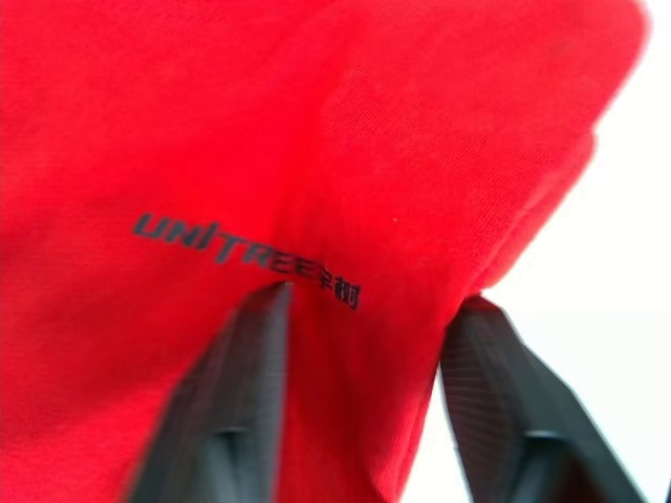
Which sits in front relative to the camera, pixel [308, 436] or pixel [256, 383]? pixel [256, 383]
Camera-to-pixel [163, 51] range (centimetres)? 9.6
I want to know how far pixel [273, 115] is from the camera. Give it in centimetres. 10.0
In three-dimensional space, how far apart are pixel [273, 115] and pixel [265, 141] (centimetres)? 0.7
Estimate the distance from the camera to pixel [526, 42]. Give it in centimetres. 8.7
